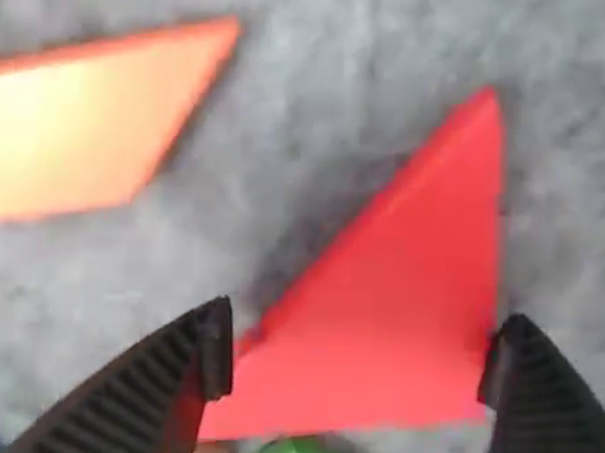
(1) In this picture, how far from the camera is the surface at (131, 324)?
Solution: I'd estimate 133mm.
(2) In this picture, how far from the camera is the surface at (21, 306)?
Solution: I'd estimate 131mm.
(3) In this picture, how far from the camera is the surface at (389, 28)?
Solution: I'd estimate 101mm.
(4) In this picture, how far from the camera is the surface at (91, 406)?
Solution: I'd estimate 95mm.
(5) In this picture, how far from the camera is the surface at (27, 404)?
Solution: I'd estimate 144mm.
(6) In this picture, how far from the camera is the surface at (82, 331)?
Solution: I'd estimate 134mm.
